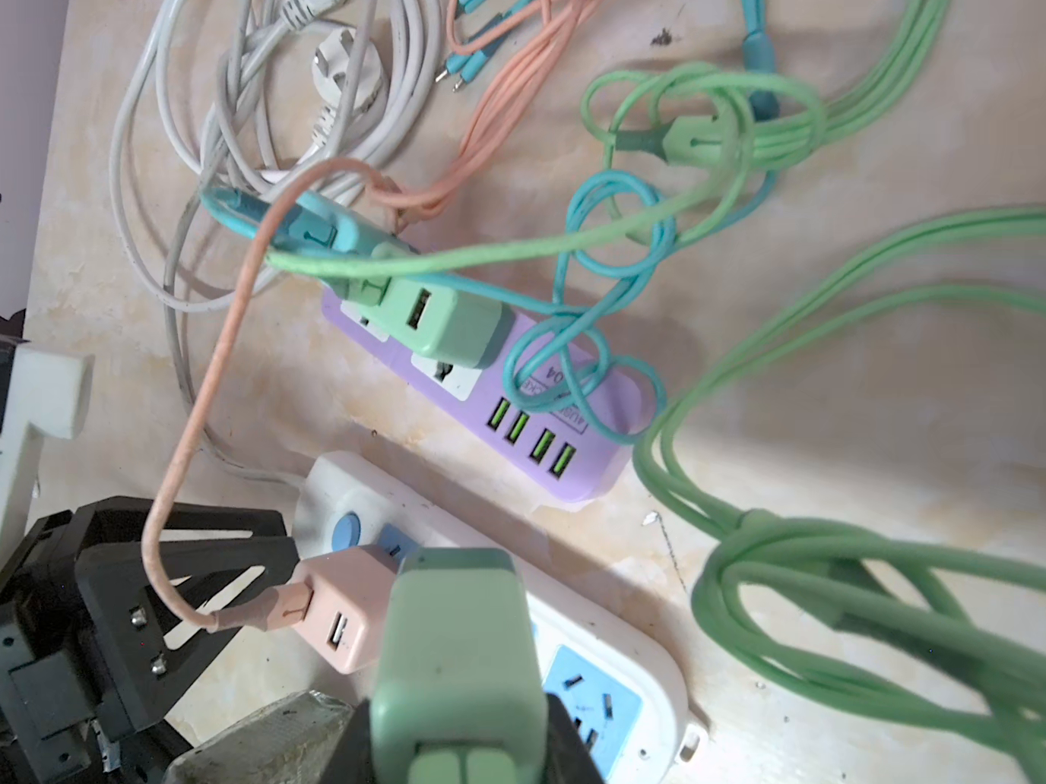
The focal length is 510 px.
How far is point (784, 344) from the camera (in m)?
0.182
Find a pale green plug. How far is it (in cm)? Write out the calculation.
Position in the image: (457, 646)
Opposite edges: (370, 728), (546, 728)
Span in the image = 546 - 370 = 176 px
True span ≈ 2.5 cm
Depth = focal length * true span / span in the image = 510 * 2.5 / 176 = 7.2 cm
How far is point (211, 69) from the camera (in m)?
0.349
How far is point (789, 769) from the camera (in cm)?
17.9
